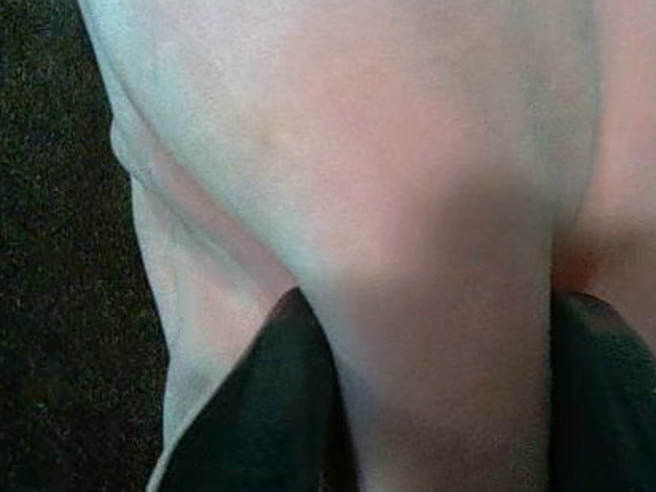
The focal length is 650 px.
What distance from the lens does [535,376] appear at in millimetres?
72

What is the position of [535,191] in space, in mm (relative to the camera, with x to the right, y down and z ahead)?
(24, -6, 74)

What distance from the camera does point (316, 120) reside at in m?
0.07

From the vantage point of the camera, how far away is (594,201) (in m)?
0.09

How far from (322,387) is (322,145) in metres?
0.03

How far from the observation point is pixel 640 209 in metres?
0.09

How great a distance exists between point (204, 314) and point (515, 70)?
6.7 centimetres

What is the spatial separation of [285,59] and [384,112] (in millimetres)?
13

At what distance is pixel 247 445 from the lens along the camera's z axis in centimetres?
6.5

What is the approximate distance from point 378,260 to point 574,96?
0.120 ft

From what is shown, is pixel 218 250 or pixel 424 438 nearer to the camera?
pixel 424 438

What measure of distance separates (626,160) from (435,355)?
44mm

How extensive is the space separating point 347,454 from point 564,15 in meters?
0.06

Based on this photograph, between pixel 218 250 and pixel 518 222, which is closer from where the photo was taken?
pixel 518 222

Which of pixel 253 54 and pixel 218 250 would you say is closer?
pixel 253 54

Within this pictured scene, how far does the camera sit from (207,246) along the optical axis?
0.11 meters

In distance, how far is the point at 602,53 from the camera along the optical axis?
8.7cm

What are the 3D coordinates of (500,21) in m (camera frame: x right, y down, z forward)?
(0.020, -0.026, 0.074)

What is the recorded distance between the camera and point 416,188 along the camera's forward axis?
69mm

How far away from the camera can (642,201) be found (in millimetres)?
91

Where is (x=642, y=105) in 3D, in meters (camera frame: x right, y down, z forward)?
(0.045, -0.020, 0.090)
